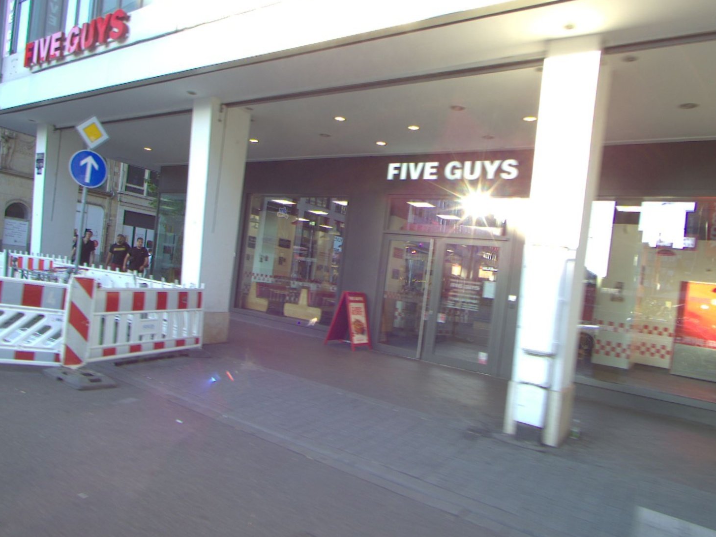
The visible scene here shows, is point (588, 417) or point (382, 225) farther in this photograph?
point (382, 225)

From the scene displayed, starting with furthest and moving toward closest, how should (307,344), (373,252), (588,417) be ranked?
(373,252)
(307,344)
(588,417)

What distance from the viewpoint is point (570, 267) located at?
5.04 metres

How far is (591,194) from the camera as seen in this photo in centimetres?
537

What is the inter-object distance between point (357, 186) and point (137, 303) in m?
5.83

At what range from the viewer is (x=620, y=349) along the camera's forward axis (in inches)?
407

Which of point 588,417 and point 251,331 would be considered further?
point 251,331

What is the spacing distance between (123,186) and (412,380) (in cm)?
3602

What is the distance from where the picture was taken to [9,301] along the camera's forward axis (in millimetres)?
5449

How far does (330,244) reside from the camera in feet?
72.5

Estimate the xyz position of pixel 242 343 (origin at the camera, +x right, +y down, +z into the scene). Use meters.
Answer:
(-2.20, 1.37, 9.17)

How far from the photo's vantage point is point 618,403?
7.78 m

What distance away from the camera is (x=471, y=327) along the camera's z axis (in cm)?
1917

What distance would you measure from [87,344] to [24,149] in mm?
33141

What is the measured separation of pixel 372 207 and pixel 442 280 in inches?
89.7

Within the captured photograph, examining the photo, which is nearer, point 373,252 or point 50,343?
point 50,343

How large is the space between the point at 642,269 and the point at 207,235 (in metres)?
9.17

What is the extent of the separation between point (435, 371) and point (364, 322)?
225cm

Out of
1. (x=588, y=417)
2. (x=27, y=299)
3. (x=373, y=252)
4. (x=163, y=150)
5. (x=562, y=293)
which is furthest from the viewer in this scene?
(x=163, y=150)

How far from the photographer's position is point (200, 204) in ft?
27.7

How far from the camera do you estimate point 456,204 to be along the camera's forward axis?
11413 mm

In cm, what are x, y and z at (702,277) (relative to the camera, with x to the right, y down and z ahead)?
(796, 20, 1127)

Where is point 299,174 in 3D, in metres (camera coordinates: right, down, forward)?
(-1.43, -2.21, 11.97)
